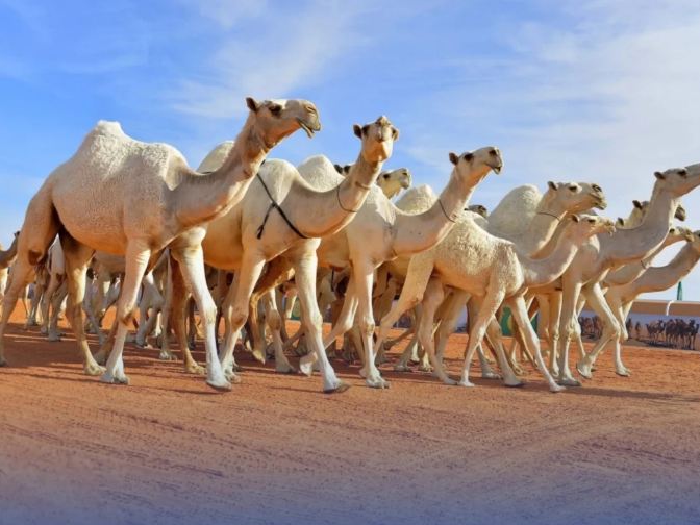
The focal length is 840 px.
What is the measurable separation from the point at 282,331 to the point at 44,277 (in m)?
10.4

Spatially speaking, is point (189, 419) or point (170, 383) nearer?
point (189, 419)

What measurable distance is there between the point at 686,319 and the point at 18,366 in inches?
1151

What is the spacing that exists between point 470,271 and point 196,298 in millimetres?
4266

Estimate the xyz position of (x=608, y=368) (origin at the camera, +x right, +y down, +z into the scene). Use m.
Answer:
(5.59, 2.28, 18.10)

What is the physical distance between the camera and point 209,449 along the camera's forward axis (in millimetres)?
5732

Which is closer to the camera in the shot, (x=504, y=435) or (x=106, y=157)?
(x=504, y=435)

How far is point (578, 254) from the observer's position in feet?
43.2

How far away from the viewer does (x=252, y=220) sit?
32.6 ft

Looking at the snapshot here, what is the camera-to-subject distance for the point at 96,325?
1681 cm

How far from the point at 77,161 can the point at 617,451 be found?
658 cm

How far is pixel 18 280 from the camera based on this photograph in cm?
1046

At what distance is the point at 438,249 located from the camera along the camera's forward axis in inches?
456

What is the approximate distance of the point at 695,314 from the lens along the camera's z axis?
34035 millimetres

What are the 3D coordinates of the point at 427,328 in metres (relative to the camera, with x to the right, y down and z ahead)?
(1.11, 0.95, 11.99)

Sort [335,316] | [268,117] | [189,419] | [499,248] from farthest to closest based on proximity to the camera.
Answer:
1. [335,316]
2. [499,248]
3. [268,117]
4. [189,419]

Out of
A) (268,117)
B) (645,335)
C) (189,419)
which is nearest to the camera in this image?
(189,419)

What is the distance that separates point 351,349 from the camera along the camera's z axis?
15.8 metres

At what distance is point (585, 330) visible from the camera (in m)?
34.3

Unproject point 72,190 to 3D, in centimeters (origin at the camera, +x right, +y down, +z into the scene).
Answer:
(-313, -82, 942)

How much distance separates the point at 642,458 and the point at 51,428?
172 inches

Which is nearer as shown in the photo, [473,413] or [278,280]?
[473,413]

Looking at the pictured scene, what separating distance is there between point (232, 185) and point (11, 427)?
3.46 meters
